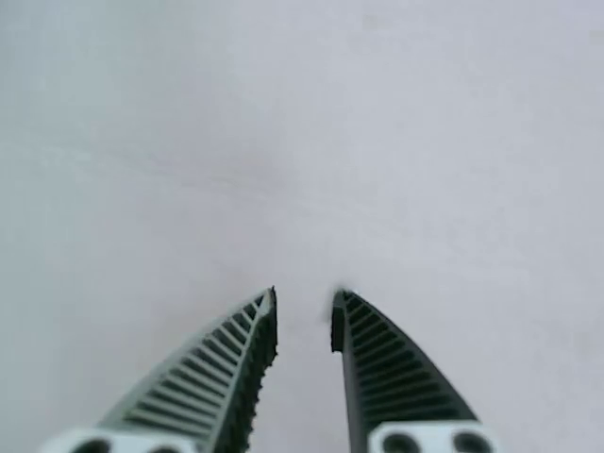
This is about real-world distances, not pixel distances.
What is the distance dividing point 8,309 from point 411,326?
0.229 m

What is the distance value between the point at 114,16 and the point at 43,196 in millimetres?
105

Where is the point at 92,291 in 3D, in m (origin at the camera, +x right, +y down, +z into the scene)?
(-0.113, 0.035, 0.232)

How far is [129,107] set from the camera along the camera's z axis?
222 millimetres

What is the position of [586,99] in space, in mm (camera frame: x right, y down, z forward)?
(110, -49, 164)

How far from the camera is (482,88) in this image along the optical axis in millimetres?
175

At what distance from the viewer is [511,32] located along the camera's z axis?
171 millimetres

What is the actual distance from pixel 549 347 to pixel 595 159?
2.97 inches

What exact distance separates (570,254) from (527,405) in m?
0.063

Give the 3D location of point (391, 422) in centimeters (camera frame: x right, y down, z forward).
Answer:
(1.7, 3.7, 8.2)

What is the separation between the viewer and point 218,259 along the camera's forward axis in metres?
0.210

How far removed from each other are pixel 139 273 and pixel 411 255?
5.47 inches

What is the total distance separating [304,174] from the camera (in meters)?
0.197

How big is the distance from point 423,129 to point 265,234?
85 millimetres

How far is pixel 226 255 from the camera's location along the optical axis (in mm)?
209

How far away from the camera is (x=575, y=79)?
16.5 cm

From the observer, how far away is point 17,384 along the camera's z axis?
0.823 ft

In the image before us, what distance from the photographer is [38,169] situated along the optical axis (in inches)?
9.45
